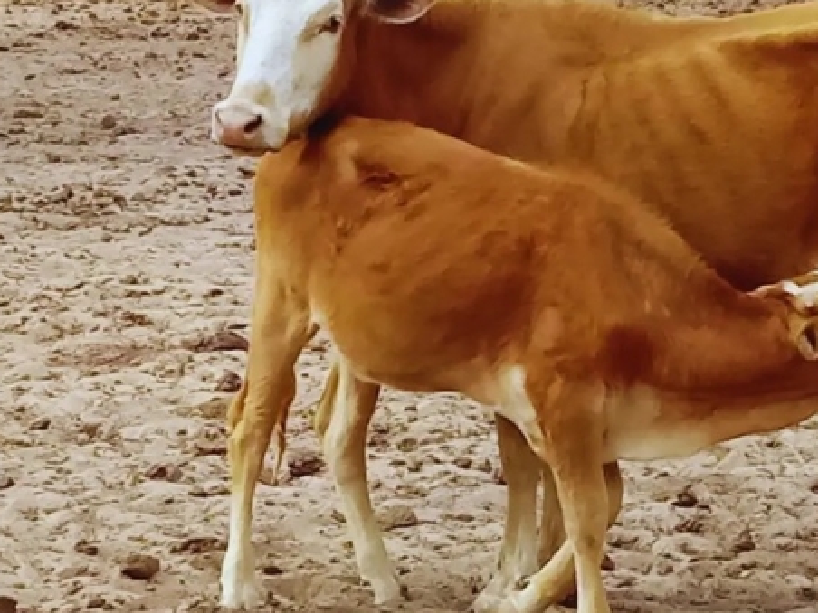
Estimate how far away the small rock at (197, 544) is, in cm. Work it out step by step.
Opposite edges: (171, 549), (224, 544)
True span ≈ 14.8 cm
Apparent span = √((224 − 171)² + (549 − 544)²) = 53 px
Focal length ≈ 1980 px
Depth = focal length × true span / apparent span = 1980 × 14.8 / 53 = 552.9 cm
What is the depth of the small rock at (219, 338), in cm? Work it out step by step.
Opposite edges: (183, 343), (247, 340)
True span ≈ 24.4 cm
Apparent span = √((247 − 183)² + (343 − 340)²) = 64 px
Depth = focal length × true span / apparent span = 1980 × 24.4 / 64 = 754.9 cm
